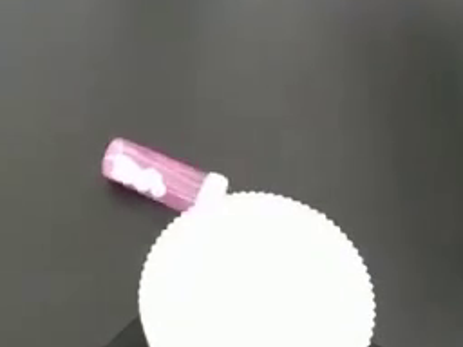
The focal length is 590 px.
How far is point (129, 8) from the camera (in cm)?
40.1
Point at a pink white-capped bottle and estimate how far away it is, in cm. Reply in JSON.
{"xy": [172, 183], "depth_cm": 29.7}
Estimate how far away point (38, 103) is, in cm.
34.6
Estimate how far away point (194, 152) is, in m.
0.33
